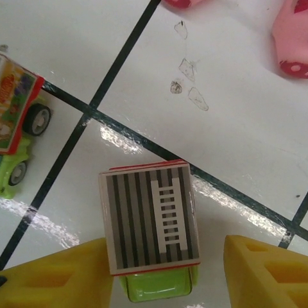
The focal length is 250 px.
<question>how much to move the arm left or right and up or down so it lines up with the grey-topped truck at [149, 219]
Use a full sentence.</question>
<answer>Aiming the tool tip at the grey-topped truck at [149, 219] without moving forward requires 0.6 cm left and 2.6 cm up.</answer>
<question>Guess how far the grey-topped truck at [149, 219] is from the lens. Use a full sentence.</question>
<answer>From the lens, the grey-topped truck at [149, 219] is about 7.0 cm away.</answer>
